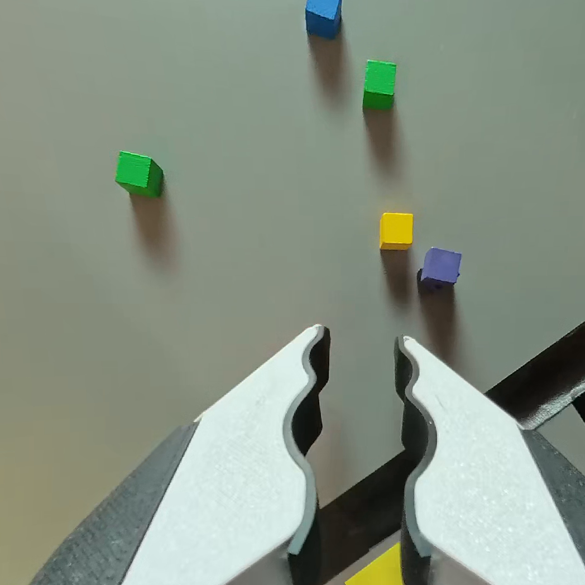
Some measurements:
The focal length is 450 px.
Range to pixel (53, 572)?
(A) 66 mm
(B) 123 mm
A
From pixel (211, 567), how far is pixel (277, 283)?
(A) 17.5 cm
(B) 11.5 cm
B
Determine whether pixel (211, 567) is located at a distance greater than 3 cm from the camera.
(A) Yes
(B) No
A
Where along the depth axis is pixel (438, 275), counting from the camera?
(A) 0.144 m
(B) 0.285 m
A
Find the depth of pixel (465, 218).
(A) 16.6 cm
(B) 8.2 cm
A
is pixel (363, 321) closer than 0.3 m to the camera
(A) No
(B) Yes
B
